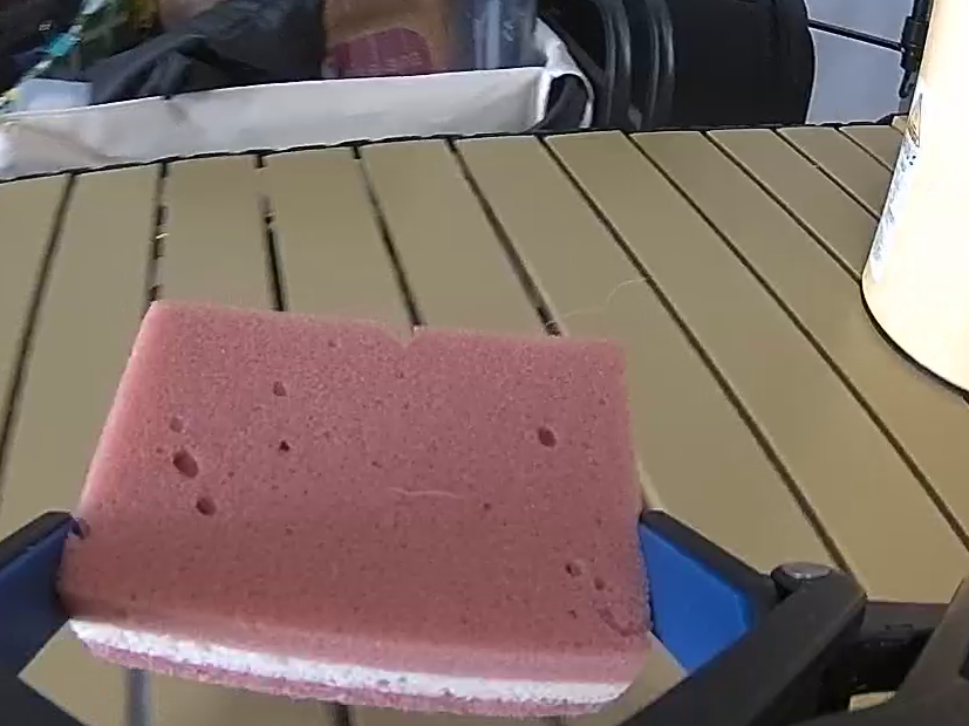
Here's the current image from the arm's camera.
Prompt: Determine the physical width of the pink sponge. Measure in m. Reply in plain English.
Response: To grasp the pink sponge, the gripper must open about 0.093 metres.

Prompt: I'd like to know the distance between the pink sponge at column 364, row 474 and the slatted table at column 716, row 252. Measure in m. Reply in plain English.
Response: From the pink sponge to the slatted table it is 0.353 metres.

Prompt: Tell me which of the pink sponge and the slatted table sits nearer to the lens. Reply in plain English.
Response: For the pink sponge versus the slatted table, closer to the camera is the pink sponge.

